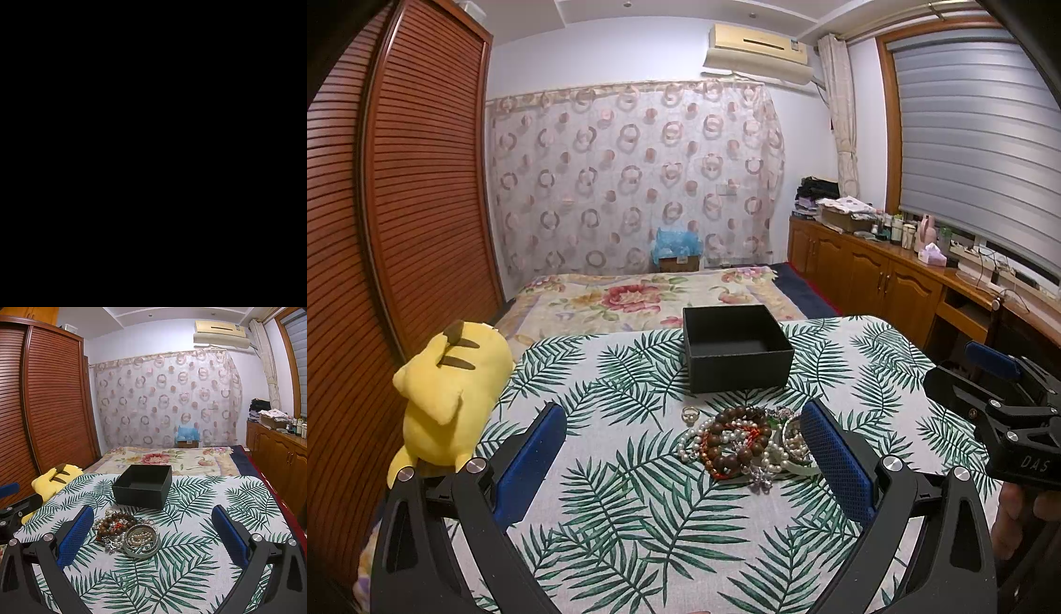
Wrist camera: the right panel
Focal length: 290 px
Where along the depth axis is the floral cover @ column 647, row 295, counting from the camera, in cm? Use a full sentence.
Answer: The floral cover @ column 647, row 295 sits 133.1 centimetres from the camera.
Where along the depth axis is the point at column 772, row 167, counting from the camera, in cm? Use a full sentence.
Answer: The point at column 772, row 167 sits 201.1 centimetres from the camera.
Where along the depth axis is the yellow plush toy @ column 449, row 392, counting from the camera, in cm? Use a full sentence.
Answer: The yellow plush toy @ column 449, row 392 sits 41.0 centimetres from the camera.
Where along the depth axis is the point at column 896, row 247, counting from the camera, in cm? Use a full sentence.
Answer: The point at column 896, row 247 sits 137.8 centimetres from the camera.
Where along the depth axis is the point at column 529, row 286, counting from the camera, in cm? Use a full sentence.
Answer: The point at column 529, row 286 sits 135.4 centimetres from the camera.
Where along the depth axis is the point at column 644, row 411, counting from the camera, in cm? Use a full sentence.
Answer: The point at column 644, row 411 sits 32.5 centimetres from the camera.
